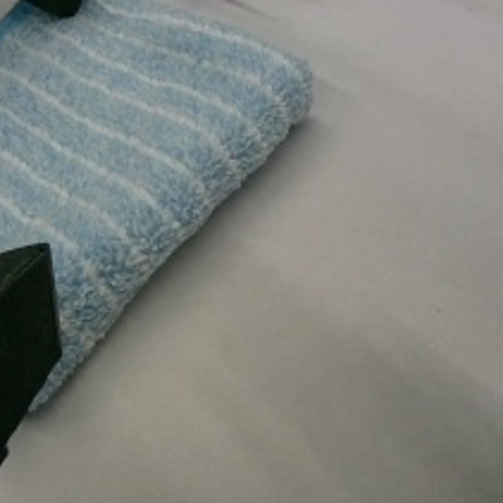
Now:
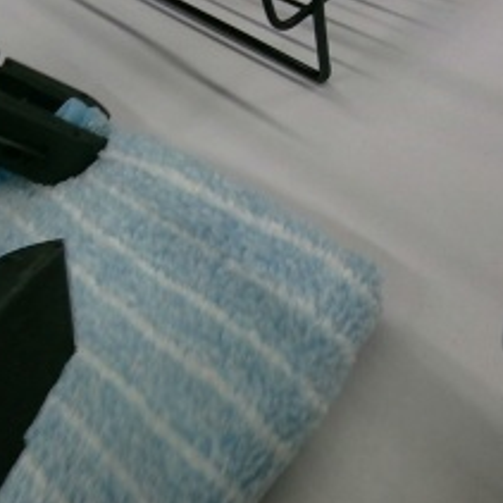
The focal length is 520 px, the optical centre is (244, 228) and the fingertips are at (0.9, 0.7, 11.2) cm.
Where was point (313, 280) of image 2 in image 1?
[261, 64]
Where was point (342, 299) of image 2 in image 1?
[280, 76]
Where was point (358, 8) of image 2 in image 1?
out of view
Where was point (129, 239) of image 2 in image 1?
[132, 63]
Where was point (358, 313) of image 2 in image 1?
[292, 87]
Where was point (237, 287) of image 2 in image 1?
[208, 76]
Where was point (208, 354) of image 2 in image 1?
[185, 112]
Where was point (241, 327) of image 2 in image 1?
[209, 98]
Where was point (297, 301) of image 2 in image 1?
[249, 77]
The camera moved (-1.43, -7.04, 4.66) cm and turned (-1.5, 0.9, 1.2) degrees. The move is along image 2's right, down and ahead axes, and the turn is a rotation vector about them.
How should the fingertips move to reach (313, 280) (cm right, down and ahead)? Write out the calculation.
Match in image 1: (261, 64)
Lens distortion: small
Corrected for the turn = (261, 64) rotated by (1.5, -0.9, -1.2) degrees = (249, 49)
Shift in y = 49 - 280 = -231 px
Pixels from centre = 49 - 228 = -179 px
Depth = (focal length * move down - pixels from centre * move ahead) / shift = (520 * (-7.04) - (-179) * 4.66) / (-231) = (-3660.8 - (-834.14)) / (-231) = -2826.66 / (-231) = 12.2 cm
Right of the camera = (x - centre x) * depth / focal length = (313 - 244) * 12.2 / 520 = 1.6 cm
Down from the camera = (y - centre y) * depth / focal length = (280 - 228) * 12.2 / 520 = 1.2 cm
From the fingertips = (right, down, depth) - fingertips = (1.6, 1.2, 12.2) - (0.9, 0.7, 11.2) = (0.7, 0.5, 1.0) cm
Is that point where the fingertips would close? maybe
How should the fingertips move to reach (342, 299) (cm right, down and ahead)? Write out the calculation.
Match in image 1: (280, 76)
Lens distortion: small
Corrected for the turn = (280, 76) rotated by (1.5, -0.9, -1.2) degrees = (269, 61)
Shift in y = 61 - 299 = -238 px
Pixels from centre = 61 - 228 = -167 px
Depth = (focal length * move down - pixels from centre * move ahead) / shift = (520 * (-7.04) - (-167) * 4.66) / (-238) = (-3660.8 - (-778.22)) / (-238) = -2882.58 / (-238) = 12.1 cm
Right of the camera = (x - centre x) * depth / focal length = (342 - 244) * 12.1 / 520 = 2.3 cm
Down from the camera = (y - centre y) * depth / focal length = (299 - 228) * 12.1 / 520 = 1.7 cm
From the fingertips = (right, down, depth) - fingertips = (2.3, 1.7, 12.1) - (0.9, 0.7, 11.2) = (1.4, 1.0, 0.9) cm
Is that point where the fingertips would close? maybe
